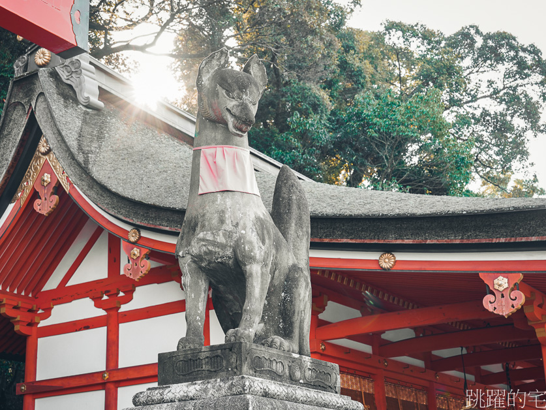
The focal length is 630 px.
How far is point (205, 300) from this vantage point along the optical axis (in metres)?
3.58

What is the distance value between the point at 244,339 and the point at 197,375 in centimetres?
31

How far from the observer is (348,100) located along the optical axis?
21.1 m

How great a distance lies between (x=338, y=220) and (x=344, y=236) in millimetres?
152

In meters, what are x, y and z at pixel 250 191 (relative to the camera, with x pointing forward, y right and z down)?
(3.65, -0.13, -0.08)

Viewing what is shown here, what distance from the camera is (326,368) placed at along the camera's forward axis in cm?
369

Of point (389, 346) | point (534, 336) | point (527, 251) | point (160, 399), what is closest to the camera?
point (160, 399)

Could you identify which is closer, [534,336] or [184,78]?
[534,336]

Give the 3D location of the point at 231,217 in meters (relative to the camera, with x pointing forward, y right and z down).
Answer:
(3.52, -0.23, 0.07)

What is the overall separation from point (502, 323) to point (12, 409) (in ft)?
30.4

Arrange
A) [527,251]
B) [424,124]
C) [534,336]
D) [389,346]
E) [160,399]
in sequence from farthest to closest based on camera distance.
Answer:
[424,124], [389,346], [534,336], [527,251], [160,399]

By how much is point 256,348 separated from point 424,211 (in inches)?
99.2

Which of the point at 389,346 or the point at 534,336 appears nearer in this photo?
the point at 534,336

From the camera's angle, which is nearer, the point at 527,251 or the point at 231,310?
the point at 231,310

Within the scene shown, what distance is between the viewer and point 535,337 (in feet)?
22.5

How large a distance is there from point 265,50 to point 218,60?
1590 centimetres

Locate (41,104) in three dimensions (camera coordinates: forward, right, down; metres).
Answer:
(7.41, -2.72, -1.19)

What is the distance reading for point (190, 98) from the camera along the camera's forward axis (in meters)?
20.8

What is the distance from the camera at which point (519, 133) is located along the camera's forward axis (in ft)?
82.6

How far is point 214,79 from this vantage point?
3.65 meters

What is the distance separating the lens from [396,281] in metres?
6.46

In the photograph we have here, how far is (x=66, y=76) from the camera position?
313 inches

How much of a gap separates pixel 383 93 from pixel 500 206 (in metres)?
15.4
